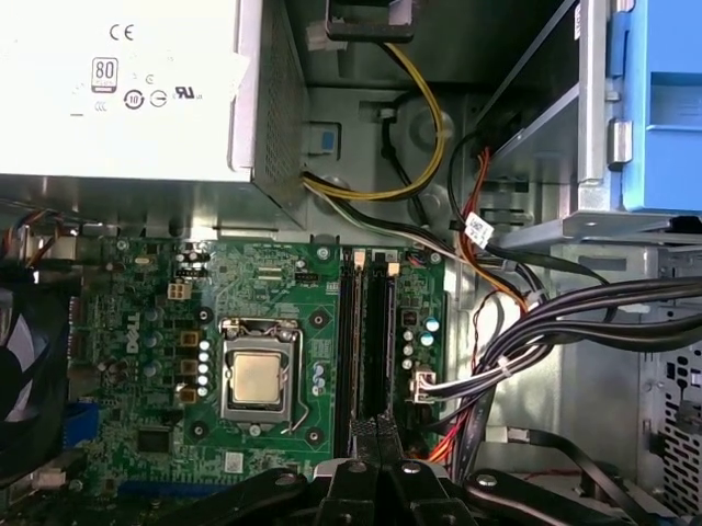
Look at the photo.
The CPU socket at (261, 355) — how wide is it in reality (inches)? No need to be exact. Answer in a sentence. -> The width across the CPU socket at (261, 355) works out to 2 in.
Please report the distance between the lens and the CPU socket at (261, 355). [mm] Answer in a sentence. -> Seen from the camera, the CPU socket at (261, 355) lies at a depth of 275 mm.
